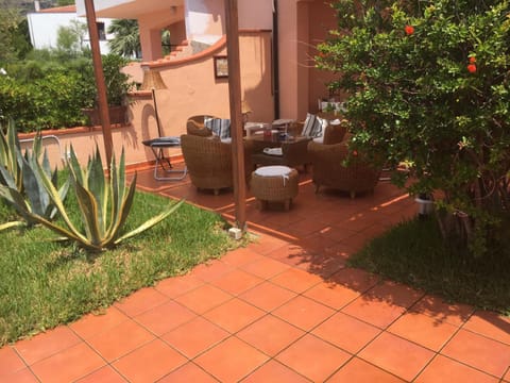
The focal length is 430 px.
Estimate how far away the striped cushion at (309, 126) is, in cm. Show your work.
Endpoints: (312, 113), (304, 136)
True size ≈ 37.7 cm
Size in pixels = √((312 − 304)² + (136 − 113)²) = 24 px
Distance = focal length × true size / size in pixels = 430 × 37.7 / 24 = 675.5 cm
